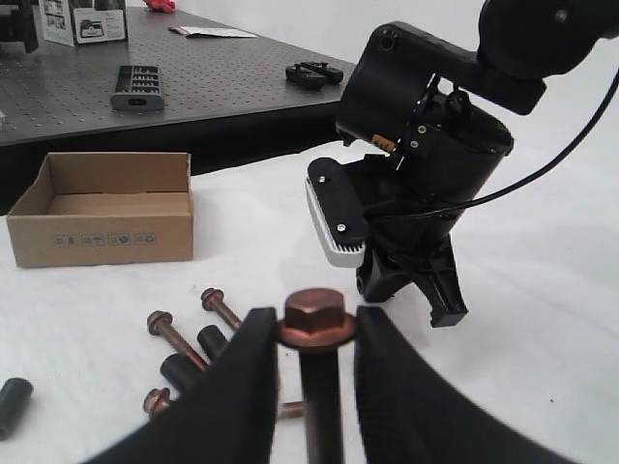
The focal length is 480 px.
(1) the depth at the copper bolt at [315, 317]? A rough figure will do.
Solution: 0.11 m
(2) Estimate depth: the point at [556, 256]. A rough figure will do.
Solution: 0.52 m
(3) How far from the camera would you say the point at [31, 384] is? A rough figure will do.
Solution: 0.30 m
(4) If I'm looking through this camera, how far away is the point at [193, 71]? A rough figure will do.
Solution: 0.90 m
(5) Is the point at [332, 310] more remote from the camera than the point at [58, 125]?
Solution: no
